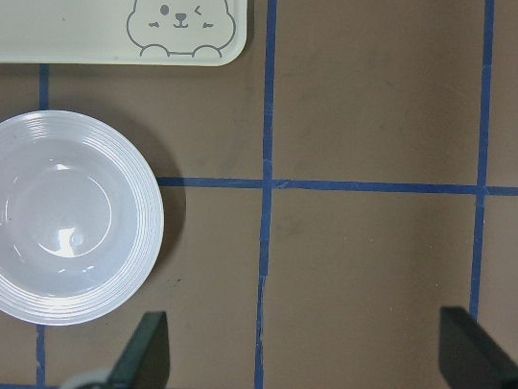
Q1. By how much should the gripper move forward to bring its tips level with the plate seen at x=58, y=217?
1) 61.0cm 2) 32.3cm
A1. 2

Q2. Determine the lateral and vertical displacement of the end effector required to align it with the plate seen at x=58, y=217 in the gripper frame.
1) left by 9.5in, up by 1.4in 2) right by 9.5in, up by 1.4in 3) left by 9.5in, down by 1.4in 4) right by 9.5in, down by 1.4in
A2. 3

